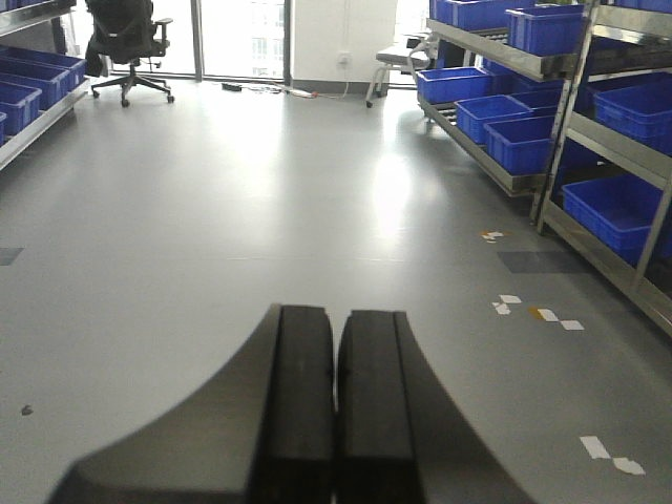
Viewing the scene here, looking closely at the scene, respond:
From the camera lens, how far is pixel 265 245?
2.19 m

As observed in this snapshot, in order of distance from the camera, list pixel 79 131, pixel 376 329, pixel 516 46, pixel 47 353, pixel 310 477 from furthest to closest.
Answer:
pixel 79 131
pixel 516 46
pixel 47 353
pixel 376 329
pixel 310 477

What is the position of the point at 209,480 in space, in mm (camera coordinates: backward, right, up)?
(-62, -13, -28)

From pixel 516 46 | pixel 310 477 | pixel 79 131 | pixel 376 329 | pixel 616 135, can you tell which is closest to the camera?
pixel 310 477

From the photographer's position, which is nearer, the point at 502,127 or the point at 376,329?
the point at 376,329

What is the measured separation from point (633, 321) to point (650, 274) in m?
0.17

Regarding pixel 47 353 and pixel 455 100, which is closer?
pixel 47 353

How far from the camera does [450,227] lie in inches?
95.78

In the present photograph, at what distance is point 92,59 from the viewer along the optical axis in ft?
13.54

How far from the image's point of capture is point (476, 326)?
5.765 ft

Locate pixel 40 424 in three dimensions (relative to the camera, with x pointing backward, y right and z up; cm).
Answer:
(-131.6, -66.9, -46.5)

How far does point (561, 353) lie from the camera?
1.65 metres

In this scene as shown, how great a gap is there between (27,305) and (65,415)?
21.71 inches

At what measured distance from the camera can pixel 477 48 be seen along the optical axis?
9.493 feet

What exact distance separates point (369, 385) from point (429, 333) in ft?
5.51

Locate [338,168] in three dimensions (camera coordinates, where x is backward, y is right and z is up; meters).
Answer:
(-3.076, 0.091, 0.344)

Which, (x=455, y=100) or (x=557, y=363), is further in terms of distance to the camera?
(x=455, y=100)

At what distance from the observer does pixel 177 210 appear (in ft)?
8.03

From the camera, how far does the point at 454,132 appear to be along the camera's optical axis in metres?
3.25

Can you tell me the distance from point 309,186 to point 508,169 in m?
0.97

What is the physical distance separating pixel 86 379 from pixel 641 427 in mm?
1430

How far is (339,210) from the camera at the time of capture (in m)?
2.54

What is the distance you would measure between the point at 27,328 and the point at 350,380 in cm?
180.5
